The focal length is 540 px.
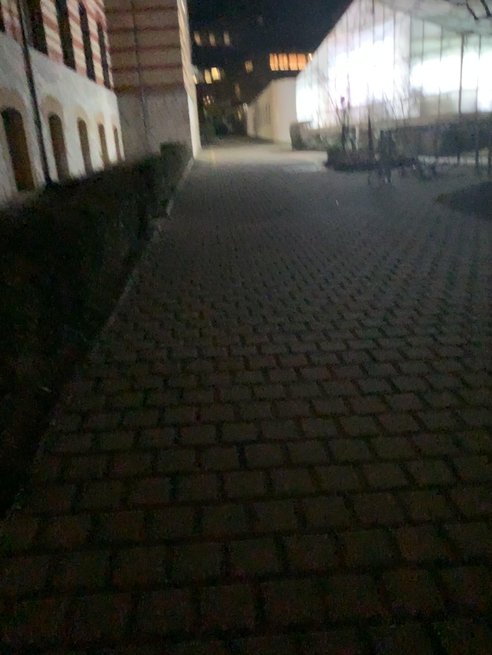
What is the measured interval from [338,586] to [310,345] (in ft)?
6.57

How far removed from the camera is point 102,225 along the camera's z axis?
4.88 meters

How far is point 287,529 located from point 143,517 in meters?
0.56

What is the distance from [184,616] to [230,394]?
1.45 m

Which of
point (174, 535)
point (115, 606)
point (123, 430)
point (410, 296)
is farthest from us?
point (410, 296)

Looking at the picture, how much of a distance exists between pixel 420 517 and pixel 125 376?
6.24ft

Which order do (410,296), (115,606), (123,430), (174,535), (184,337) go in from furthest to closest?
(410,296), (184,337), (123,430), (174,535), (115,606)

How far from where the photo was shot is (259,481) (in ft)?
7.50

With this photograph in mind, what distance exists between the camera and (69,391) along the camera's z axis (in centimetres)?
310

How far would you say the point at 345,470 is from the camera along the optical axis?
2334 mm

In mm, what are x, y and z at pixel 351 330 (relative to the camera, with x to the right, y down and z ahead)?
(757, 70, 3865)

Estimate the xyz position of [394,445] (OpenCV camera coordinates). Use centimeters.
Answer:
(69, 58, 250)

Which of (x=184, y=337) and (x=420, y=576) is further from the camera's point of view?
(x=184, y=337)

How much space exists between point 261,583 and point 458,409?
1.49 meters

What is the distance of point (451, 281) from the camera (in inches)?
190

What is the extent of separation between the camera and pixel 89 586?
179cm

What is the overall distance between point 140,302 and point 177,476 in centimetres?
259

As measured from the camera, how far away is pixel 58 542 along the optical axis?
1987mm

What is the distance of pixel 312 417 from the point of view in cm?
276

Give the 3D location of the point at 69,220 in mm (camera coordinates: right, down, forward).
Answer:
(-1321, -755, 4074)

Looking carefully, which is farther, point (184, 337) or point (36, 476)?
point (184, 337)

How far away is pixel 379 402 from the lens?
2875 millimetres
